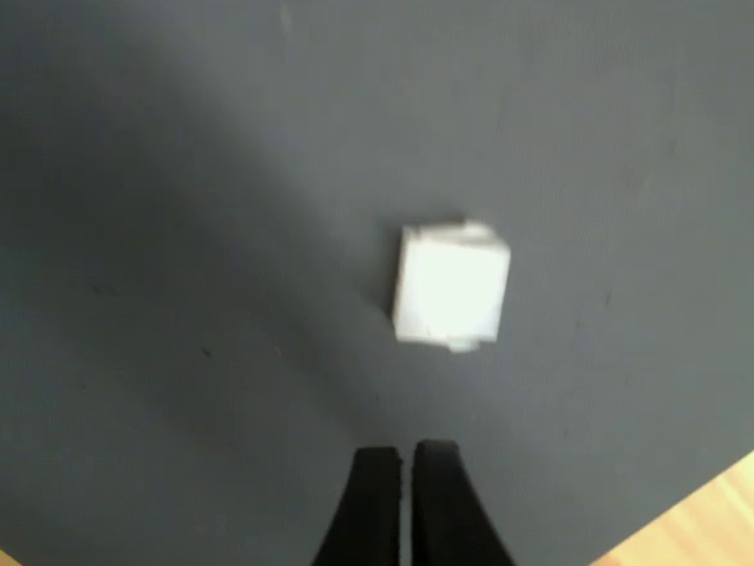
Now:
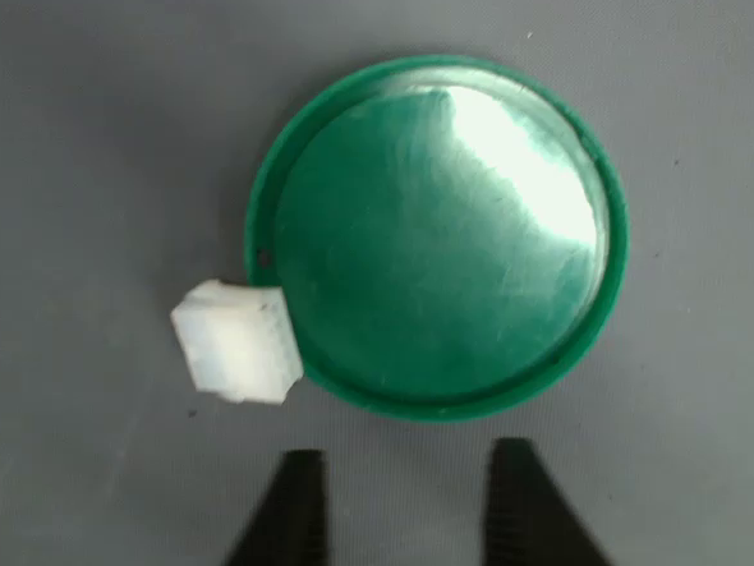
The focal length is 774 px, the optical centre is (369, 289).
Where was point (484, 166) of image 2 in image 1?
out of view
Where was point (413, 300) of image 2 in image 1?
out of view
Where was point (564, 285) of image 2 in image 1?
out of view
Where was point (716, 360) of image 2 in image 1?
out of view
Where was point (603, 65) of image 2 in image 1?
out of view
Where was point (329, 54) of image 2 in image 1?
out of view
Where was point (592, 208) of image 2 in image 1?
out of view
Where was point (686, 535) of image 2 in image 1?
out of view
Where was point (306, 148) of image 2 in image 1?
out of view
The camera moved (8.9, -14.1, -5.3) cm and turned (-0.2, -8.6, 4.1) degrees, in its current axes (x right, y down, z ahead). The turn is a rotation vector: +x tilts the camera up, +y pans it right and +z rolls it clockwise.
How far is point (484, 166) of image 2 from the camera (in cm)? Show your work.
In image 1: out of view, so can't triangulate
Estimated depth ≈ 17.6 cm
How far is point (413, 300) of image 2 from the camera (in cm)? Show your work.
In image 1: out of view, so can't triangulate
Estimated depth ≈ 18.8 cm
